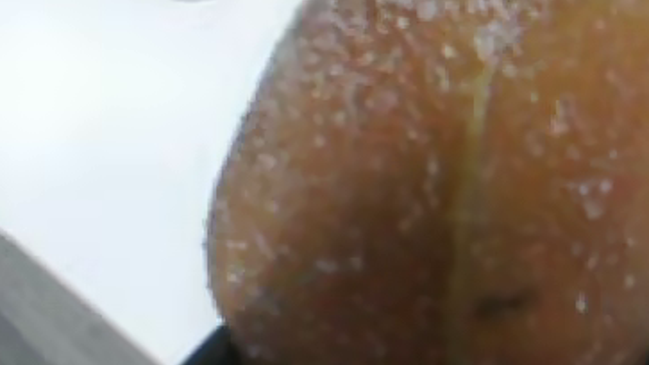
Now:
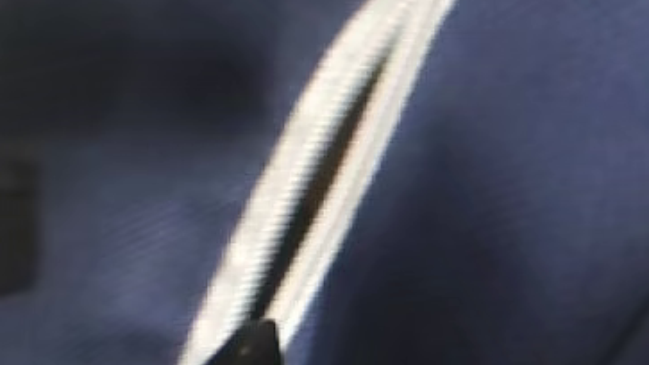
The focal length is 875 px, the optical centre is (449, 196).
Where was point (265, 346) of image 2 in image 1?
on the gripper
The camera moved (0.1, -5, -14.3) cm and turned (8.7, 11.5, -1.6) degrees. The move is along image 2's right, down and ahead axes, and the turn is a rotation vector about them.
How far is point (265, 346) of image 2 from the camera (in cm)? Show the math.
Same point in image 1: it moves with the camera, so can't triangulate
Depth ≈ 10.9 cm
